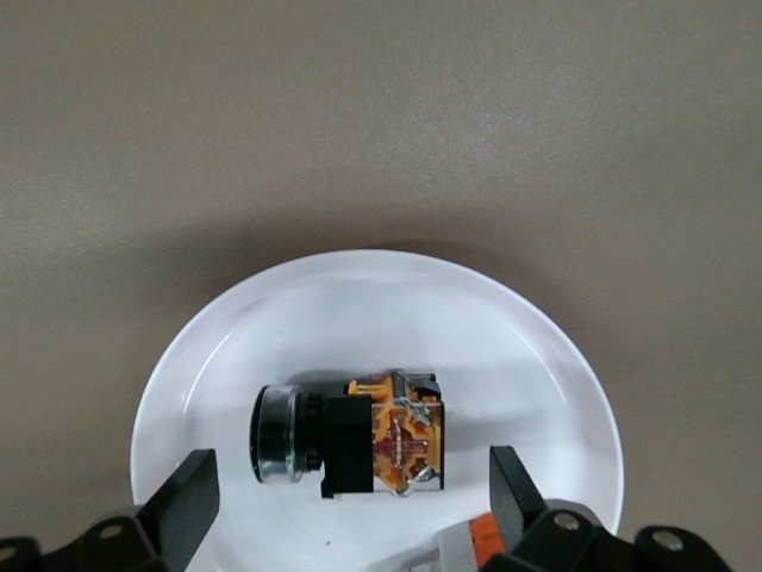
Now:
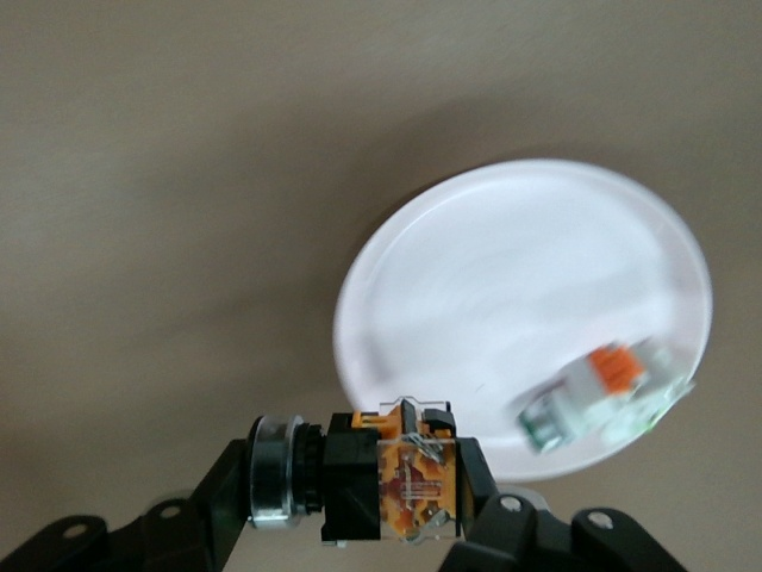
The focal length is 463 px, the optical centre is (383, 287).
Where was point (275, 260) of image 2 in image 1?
[83, 324]
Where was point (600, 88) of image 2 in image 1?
[510, 187]
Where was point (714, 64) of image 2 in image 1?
[639, 187]
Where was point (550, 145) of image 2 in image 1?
[446, 244]
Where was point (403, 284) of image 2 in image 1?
[240, 385]
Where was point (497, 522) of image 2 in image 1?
on the gripper
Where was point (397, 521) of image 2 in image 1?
moved
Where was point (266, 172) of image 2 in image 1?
[91, 209]
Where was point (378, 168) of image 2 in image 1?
[232, 231]
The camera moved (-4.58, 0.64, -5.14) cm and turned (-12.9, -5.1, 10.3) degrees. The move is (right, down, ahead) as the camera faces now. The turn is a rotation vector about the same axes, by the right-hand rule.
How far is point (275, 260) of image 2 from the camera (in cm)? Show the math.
In image 1: (83, 324)
Lens distortion: small
Corrected for the turn = (83, 324) rotated by (12.9, 5.1, -10.3) degrees = (141, 267)
Parallax in x = 141 − 275 = -134 px
Pixels from centre = 141 − 383 = -242 px
Depth = (focal length × move right − pixels from centre × move ahead) / parallax = (463 × (-4.58) − (-242) × (-5.14)) / (-134) = (-2120.54 − 1243.88) / (-134) = -3364.42 / (-134) = 25.1 cm
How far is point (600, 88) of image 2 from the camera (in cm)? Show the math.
In image 1: (510, 187)
Lens distortion: small
Corrected for the turn = (510, 187) rotated by (12.9, 5.1, -10.3) degrees = (536, 37)
Parallax in x = 536 − 600 = -64 px
Pixels from centre = 536 − 383 = 153 px
Depth = (focal length × move right − pixels from centre × move ahead) / parallax = (463 × (-4.58) − 153 × (-5.14)) / (-64) = (-2120.54 − (-786.42)) / (-64) = -1334.12 / (-64) = 20.8 cm
